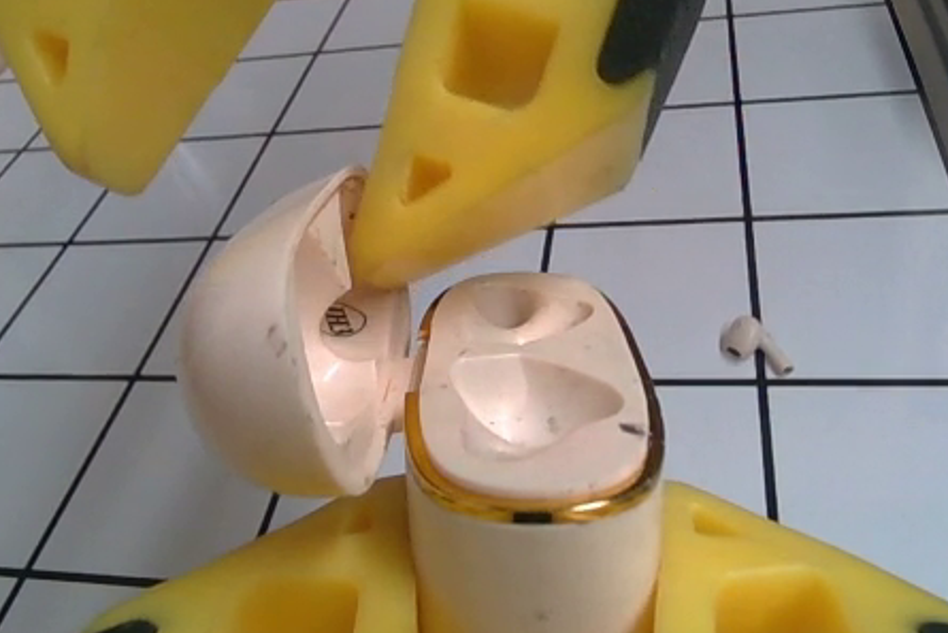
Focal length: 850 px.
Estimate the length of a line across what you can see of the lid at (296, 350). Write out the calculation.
Actual span ≈ 2.8 cm
Edge pixels: (296, 192), (296, 495)
Span in the image = 495 - 192 = 303 px
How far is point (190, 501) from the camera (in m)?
0.357
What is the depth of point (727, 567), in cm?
7.0
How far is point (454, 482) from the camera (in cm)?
6.4
